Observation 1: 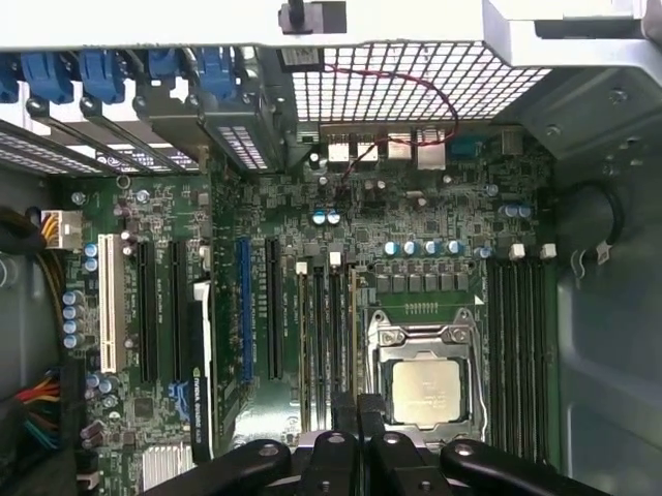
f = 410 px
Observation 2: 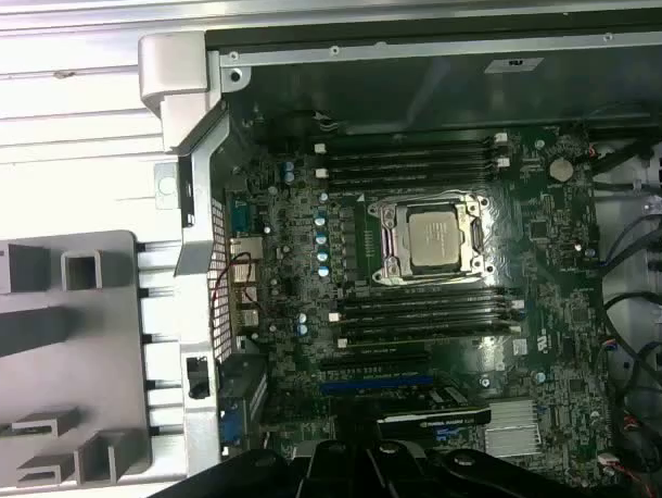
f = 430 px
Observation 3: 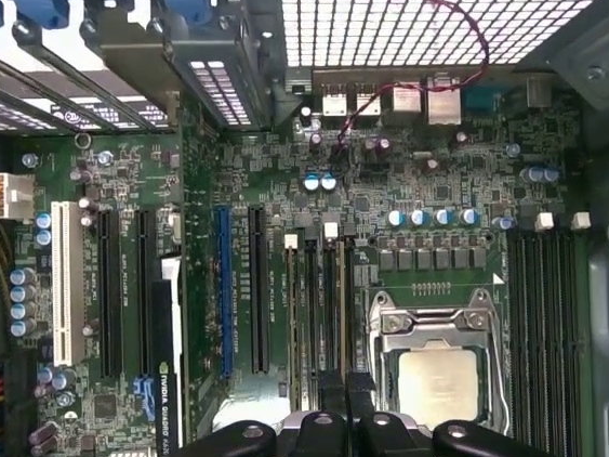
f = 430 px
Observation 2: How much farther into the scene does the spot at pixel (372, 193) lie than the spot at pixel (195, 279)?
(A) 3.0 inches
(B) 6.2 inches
(B) 6.2 inches
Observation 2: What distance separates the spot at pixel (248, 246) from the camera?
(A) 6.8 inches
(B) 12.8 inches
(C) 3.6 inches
(B) 12.8 inches
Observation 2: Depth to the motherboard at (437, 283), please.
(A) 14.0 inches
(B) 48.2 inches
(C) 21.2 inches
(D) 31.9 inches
(A) 14.0 inches
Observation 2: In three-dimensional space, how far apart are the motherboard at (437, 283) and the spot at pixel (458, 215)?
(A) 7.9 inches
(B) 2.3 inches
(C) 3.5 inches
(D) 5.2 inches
(B) 2.3 inches
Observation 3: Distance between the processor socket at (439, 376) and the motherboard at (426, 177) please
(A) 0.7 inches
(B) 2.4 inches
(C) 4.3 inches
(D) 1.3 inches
(C) 4.3 inches
